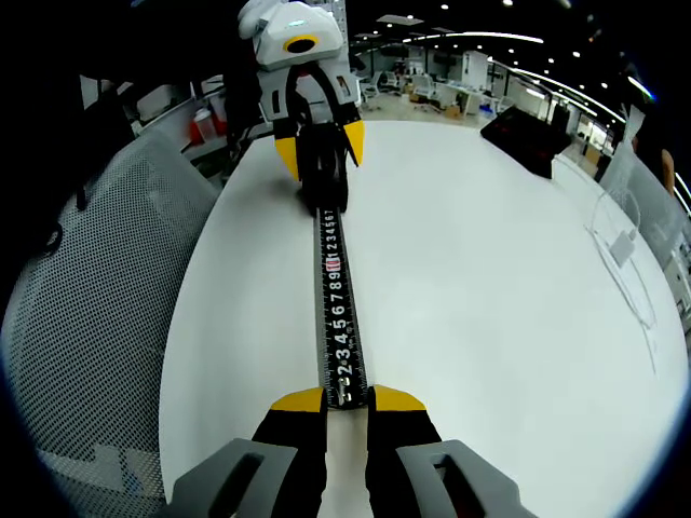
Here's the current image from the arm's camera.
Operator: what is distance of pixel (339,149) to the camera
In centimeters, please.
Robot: Roughly 20.5 cm from the viewpoint.
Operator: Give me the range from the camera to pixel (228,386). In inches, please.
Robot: Estimated at 5.1 in.
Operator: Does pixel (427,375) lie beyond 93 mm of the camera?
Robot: Yes
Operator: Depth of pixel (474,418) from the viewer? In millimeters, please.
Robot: Depth: 108 mm.
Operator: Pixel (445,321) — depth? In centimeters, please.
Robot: The depth is 15.3 cm.
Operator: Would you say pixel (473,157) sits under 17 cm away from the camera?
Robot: No
